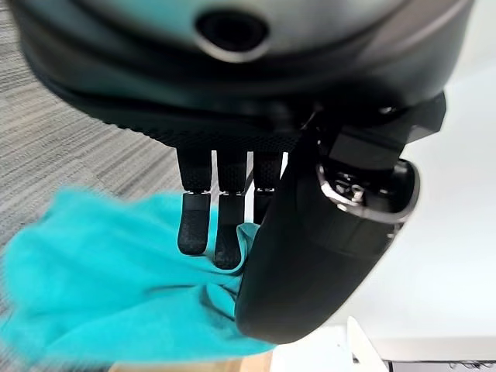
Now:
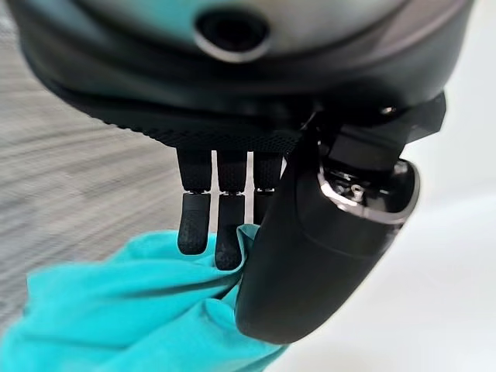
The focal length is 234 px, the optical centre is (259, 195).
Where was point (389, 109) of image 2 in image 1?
on the gripper
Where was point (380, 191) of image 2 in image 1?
on the gripper
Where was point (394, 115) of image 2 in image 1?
on the gripper
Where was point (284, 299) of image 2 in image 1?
on the gripper
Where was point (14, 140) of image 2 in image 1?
out of view
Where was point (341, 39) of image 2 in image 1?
on the gripper
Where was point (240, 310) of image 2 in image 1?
on the gripper
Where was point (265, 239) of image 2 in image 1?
on the gripper
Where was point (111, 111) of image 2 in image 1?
on the gripper
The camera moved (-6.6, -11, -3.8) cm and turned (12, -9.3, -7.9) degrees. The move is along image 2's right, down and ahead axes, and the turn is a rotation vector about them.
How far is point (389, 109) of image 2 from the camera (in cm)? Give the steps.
Match in image 1: it moves with the camera, so can't triangulate
Estimated depth ~ 6.4 cm
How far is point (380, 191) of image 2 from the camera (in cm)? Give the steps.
Match in image 1: it moves with the camera, so can't triangulate
Estimated depth ~ 7.2 cm
